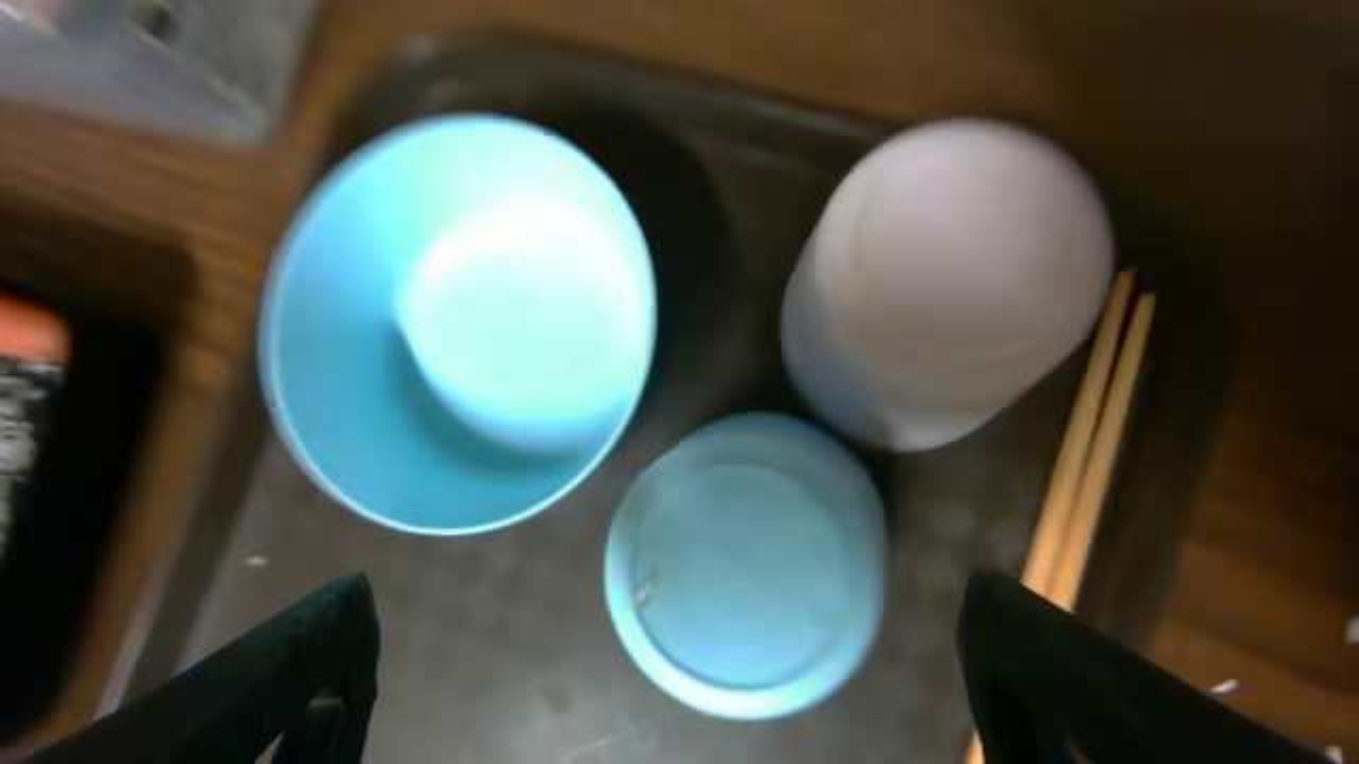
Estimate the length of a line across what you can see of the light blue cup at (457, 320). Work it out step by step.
Real size ≈ 12.3 cm
Edge pixels: (457, 117), (457, 533)
Apparent size = 533 - 117 = 416 px
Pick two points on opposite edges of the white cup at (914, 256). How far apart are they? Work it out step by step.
Real size ≈ 5.5 cm
Edge pixels: (842, 184), (1037, 379)
Apparent size = √((1037 - 842)² + (379 - 184)²) = 276 px
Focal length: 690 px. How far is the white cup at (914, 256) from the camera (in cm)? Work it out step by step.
Distance from the camera = focal length × real size / apparent size = 690 × 5.5 / 276 = 13.8 cm
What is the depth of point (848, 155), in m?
0.228
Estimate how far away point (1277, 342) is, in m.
0.200
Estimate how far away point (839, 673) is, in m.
0.131
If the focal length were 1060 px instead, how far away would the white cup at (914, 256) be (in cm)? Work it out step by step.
Distance from the camera = focal length × real size / apparent size = 1060 × 5.5 / 276 = 21.1 cm
